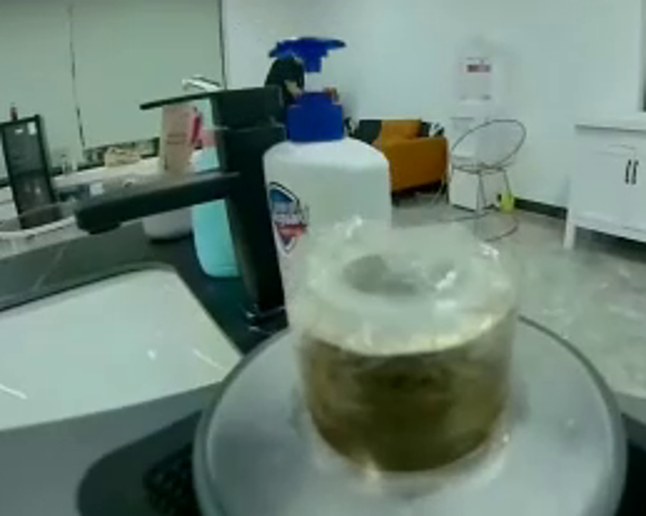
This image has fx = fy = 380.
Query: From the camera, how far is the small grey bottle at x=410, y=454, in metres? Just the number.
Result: 0.06
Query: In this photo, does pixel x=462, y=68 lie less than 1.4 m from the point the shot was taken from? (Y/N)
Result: N
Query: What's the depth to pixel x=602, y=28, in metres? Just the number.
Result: 1.70
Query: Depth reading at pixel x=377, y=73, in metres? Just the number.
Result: 3.61
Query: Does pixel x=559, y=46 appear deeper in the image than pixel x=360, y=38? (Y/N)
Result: N
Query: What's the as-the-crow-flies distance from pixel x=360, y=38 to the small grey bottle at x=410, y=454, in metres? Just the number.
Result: 4.38
